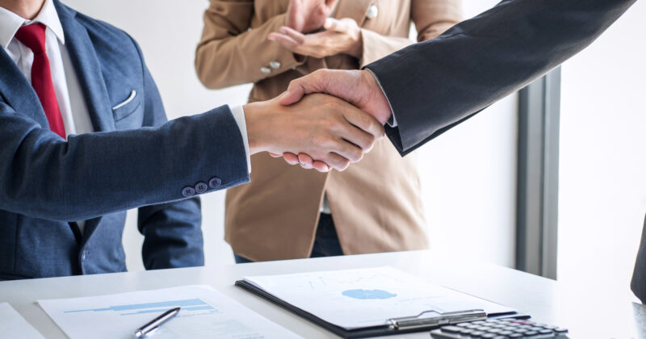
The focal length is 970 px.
Who's farther from the camera here, the clipboard clip at (435, 319) or the white shirt cuff at (242, 131)?
Answer:
The white shirt cuff.
Identify the larger of the white shirt cuff at (242, 131) and the printed document at (368, 295).
Answer:
The printed document.
What is the Euclidean distance between the white shirt cuff at (242, 131) and the printed document at (368, 295) in meters?
Answer:
0.29m.
Measure the clipboard clip at (435, 319) to the red necktie at (42, 75), straight line. Measure in meters.
Answer:
0.79m.
